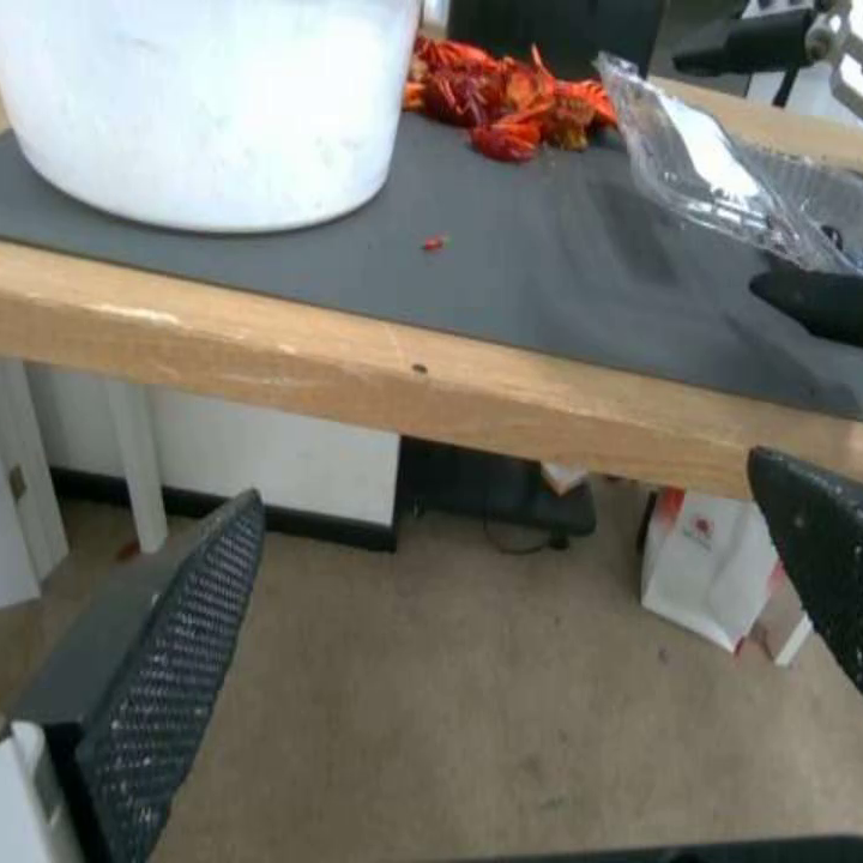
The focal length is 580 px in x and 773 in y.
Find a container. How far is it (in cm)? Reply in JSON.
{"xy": [197, 115], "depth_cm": 23.0}
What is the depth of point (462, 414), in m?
0.230
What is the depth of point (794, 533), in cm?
10.2
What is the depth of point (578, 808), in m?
0.924
